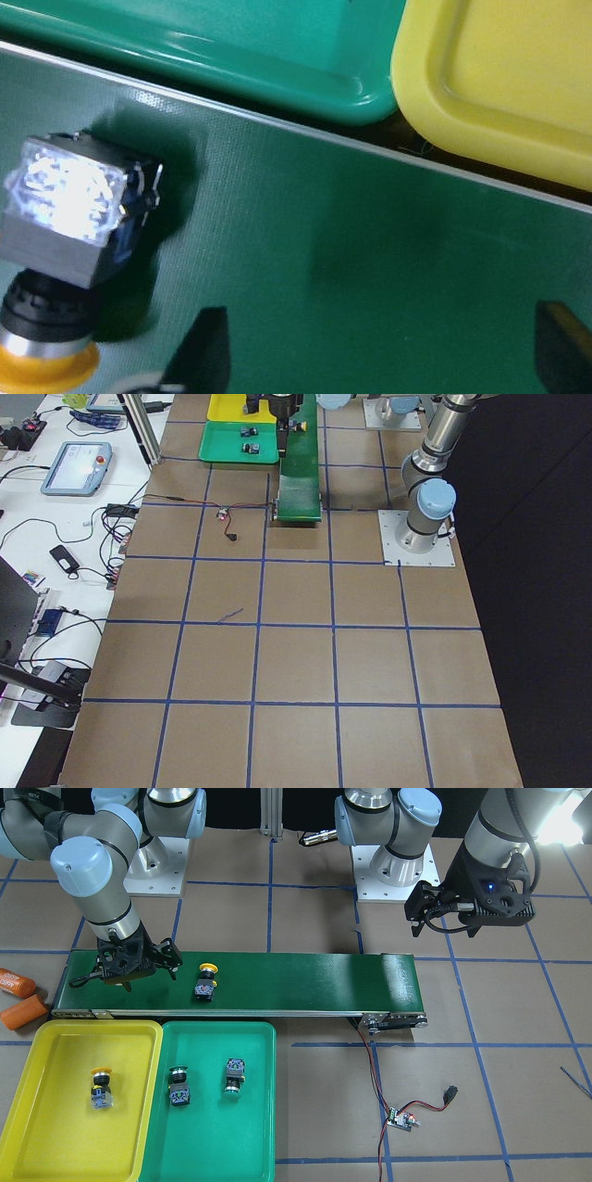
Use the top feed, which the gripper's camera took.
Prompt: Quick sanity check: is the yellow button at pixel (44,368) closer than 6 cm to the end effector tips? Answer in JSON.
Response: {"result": false}

